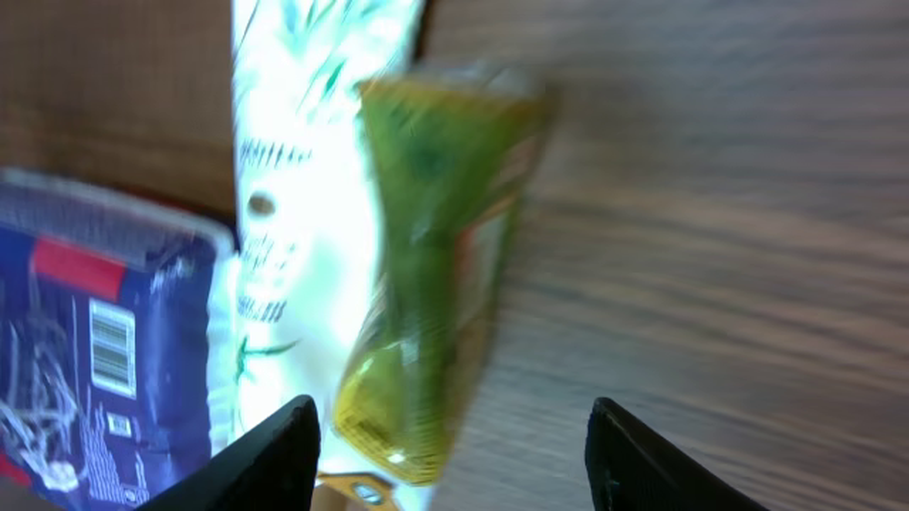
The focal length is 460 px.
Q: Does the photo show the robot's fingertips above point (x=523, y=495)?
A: Yes.
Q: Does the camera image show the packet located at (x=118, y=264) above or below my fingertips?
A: The packet located at (x=118, y=264) appears above the fingertips in the camera image.
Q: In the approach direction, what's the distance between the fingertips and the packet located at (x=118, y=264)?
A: 6.3 cm from the fingertips.
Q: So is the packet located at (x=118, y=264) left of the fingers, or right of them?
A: left
